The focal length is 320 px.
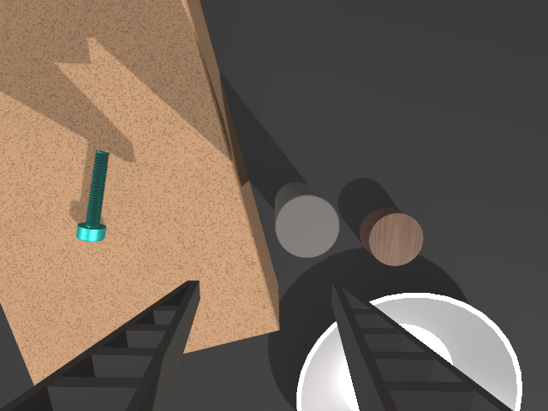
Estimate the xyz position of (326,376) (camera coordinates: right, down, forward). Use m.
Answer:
(0.035, 0.114, 0.215)

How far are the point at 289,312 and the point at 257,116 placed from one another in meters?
0.132

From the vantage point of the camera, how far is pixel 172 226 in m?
0.151

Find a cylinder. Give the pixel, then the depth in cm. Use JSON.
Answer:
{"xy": [305, 221], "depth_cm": 13.5}

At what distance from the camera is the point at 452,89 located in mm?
197

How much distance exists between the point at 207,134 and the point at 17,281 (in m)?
0.117

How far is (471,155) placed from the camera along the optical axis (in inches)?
8.00

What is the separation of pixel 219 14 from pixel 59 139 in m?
0.116

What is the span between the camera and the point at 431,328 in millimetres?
214

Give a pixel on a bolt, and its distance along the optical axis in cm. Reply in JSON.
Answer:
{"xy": [96, 202], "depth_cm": 14.1}

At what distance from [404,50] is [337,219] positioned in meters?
0.128

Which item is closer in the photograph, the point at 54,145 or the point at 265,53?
the point at 54,145

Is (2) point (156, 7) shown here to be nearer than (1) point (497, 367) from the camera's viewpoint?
Yes

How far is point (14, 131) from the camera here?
144 mm

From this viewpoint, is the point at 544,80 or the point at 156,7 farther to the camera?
the point at 544,80

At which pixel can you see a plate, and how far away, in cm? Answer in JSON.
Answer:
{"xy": [434, 328], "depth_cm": 21.3}

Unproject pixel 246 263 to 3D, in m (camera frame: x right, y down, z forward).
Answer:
(-0.013, 0.028, 0.153)

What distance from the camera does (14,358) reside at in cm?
22.4

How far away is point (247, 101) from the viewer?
0.199 meters

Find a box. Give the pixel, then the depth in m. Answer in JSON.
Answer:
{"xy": [153, 179], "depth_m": 0.147}

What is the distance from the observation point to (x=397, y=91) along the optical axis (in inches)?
7.78
